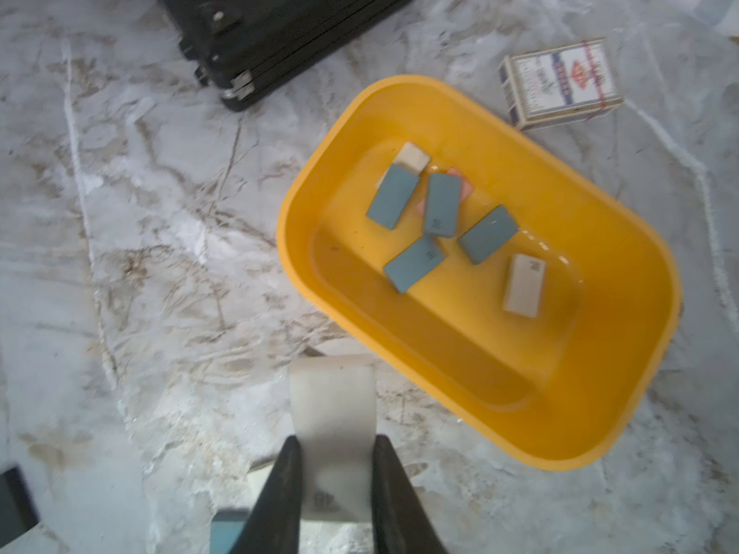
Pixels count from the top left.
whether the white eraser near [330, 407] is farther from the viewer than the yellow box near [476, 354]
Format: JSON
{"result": false}
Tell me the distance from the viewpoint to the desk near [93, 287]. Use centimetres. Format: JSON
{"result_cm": 23.4}
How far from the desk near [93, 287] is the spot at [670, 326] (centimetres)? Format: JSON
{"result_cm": 41.0}
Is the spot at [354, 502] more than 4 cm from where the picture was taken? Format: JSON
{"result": true}
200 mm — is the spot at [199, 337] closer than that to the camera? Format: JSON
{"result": false}
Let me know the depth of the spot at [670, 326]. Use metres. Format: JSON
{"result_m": 0.210}
